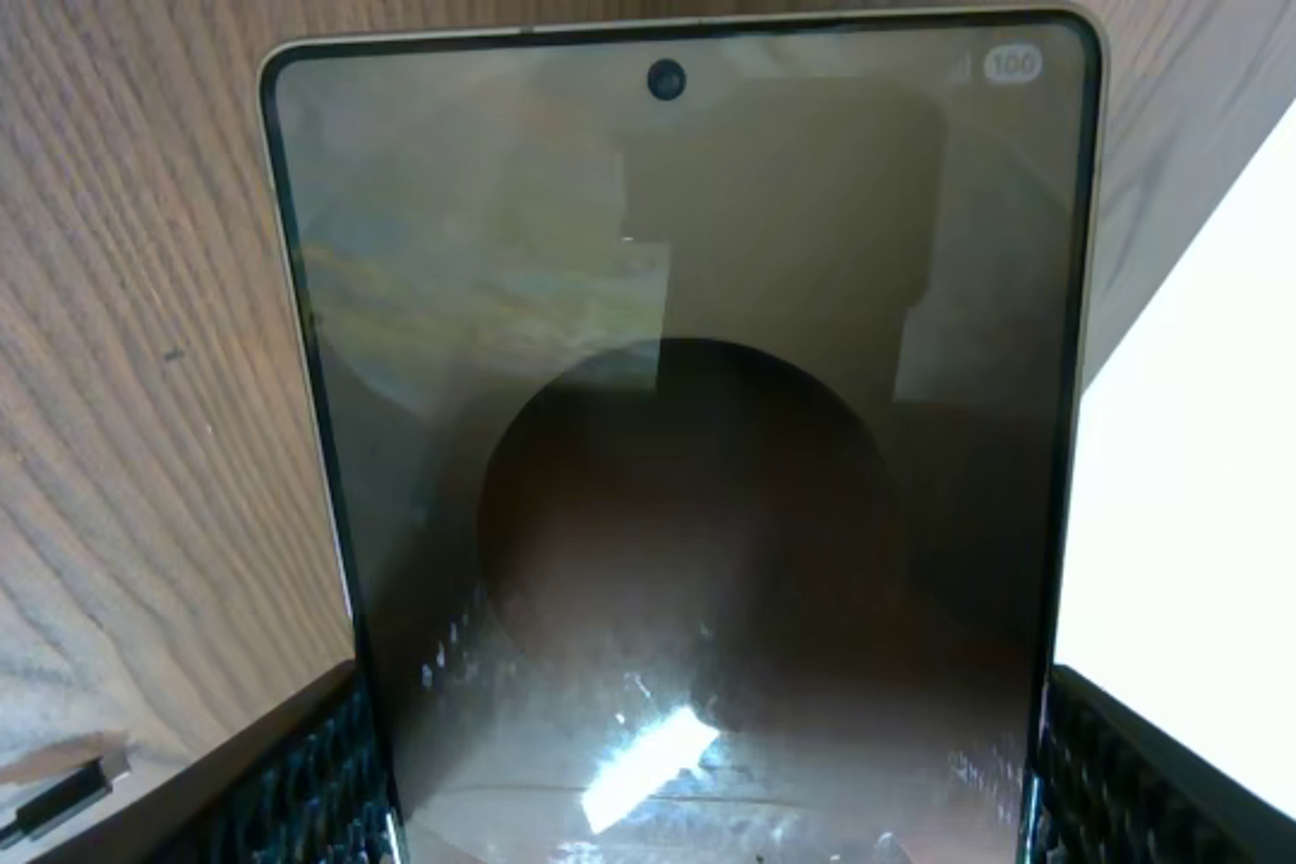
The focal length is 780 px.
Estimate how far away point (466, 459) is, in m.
0.09
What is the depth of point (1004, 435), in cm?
8.1
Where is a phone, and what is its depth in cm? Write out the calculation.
Position in the image: (687, 248)
Endpoints: (320, 436), (1071, 436)
Apparent span = 1071 − 320 = 751 px
Real span ≈ 8.0 cm
Depth = focal length × real span ÷ apparent span = 780 × 8.0 ÷ 751 = 8.3 cm
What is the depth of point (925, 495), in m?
0.08
